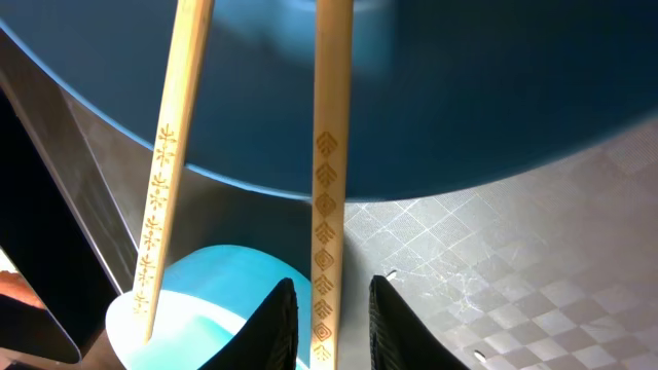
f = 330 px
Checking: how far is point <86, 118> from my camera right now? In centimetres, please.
~16.6 cm.
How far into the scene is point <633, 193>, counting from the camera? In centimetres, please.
~10.8 cm.
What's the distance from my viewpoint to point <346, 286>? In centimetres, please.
~16.6 cm.
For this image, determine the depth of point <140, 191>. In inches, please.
~7.1 in.
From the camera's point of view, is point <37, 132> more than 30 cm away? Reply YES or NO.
NO.
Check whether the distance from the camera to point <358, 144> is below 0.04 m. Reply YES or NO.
NO.
